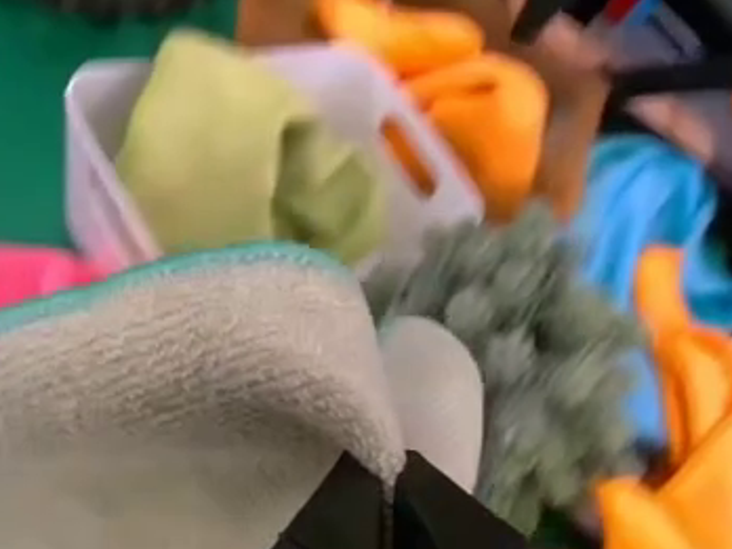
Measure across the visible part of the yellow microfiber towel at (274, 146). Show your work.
Real span ≈ 11.1 cm
Opposite edges: (124, 138), (359, 152)
Span in the image = √((359 - 124)² + (152 - 138)²) = 235 px
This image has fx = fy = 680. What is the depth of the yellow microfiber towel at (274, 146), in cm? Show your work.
Depth = focal length × real span / span in the image = 680 × 11.1 / 235 = 32.1 cm
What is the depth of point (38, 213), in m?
0.355
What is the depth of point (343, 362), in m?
0.105
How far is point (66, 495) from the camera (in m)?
0.118
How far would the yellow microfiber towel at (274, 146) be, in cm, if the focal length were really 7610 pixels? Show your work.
Depth = focal length × real span / span in the image = 7610 × 11.1 / 235 = 359.5 cm
